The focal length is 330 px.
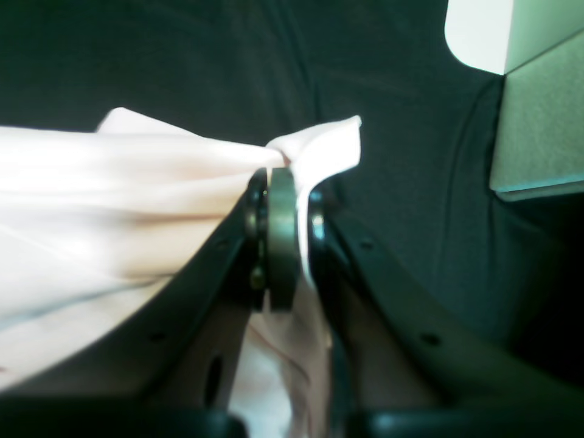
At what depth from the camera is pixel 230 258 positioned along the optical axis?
0.258 feet

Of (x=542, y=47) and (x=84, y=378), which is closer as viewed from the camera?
(x=84, y=378)

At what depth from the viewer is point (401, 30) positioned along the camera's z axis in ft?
0.891

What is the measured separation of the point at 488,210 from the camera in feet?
0.902

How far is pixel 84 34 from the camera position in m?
0.229

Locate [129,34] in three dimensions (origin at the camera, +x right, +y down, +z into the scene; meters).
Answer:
(-0.115, -0.130, 0.234)

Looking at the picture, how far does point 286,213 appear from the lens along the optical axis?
9.4 cm

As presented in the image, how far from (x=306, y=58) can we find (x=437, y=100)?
0.112m

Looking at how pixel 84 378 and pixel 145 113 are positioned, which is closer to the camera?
pixel 84 378

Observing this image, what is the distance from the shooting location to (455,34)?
0.280m

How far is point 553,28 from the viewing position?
24.3 cm

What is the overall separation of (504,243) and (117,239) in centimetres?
28.8

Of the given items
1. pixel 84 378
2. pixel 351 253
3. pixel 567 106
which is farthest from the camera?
pixel 567 106

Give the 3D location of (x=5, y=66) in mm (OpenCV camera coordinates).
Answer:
(-191, -101, 219)

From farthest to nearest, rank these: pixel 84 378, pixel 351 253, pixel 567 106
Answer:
1. pixel 567 106
2. pixel 351 253
3. pixel 84 378

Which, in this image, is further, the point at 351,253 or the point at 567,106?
the point at 567,106

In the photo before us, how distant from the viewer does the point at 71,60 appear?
0.744ft

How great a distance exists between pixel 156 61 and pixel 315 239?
8.33 inches

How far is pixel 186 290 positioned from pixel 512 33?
348mm

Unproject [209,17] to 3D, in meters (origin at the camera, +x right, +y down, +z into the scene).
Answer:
(-0.061, -0.149, 0.245)

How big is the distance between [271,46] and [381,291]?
0.237m

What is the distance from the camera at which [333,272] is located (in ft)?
0.292

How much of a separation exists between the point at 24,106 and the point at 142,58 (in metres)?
0.083
